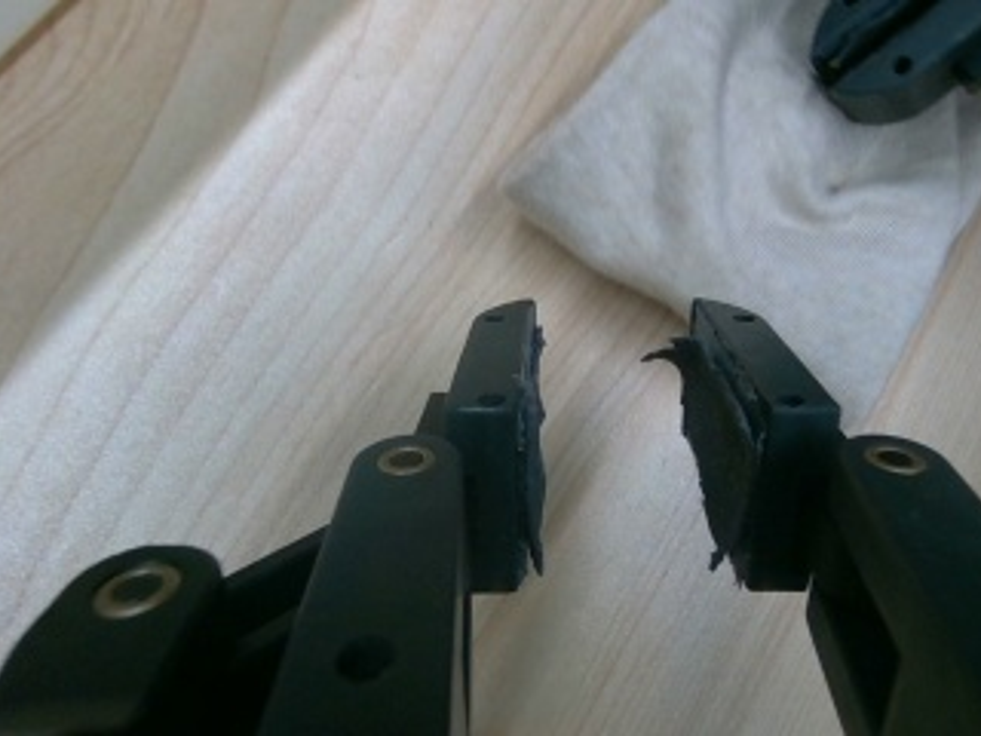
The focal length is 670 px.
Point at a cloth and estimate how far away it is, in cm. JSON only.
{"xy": [703, 179], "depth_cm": 12.6}
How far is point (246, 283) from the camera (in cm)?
13.0
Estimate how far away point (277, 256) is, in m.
0.133
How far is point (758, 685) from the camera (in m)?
0.132
